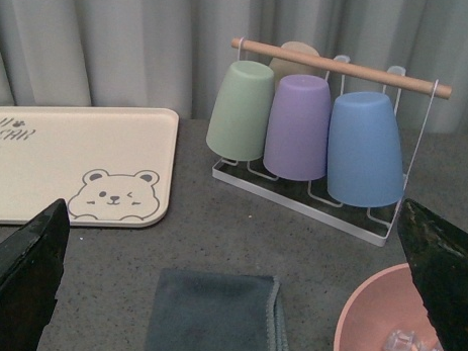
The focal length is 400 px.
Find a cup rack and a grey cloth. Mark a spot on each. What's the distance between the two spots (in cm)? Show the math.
Cup rack: at (305, 197), depth ≈ 49.8 cm
Grey cloth: at (206, 314), depth ≈ 36.4 cm
Gap across the image ≈ 15.0 cm
Depth gap = 49.8 - 36.4 = 13.4 cm
Distance = √(gap across the image² + depth gap²) = √(15.0² + 13.4²) = 20.1 cm
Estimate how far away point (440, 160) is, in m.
0.589
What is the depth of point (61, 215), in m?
0.095
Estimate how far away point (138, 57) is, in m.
0.641
